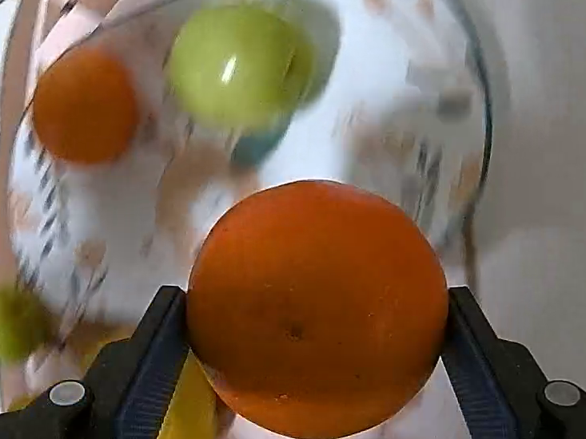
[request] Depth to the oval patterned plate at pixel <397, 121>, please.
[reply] The estimated depth of the oval patterned plate at pixel <397, 121> from the camera is 7.5 inches.
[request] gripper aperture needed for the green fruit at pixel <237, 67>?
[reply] The real-world width of the green fruit at pixel <237, 67> is close to 2.2 inches.
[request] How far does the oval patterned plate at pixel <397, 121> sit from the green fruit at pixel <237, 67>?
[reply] The straight-line distance between the green fruit at pixel <237, 67> and the oval patterned plate at pixel <397, 121> is 2.6 inches.
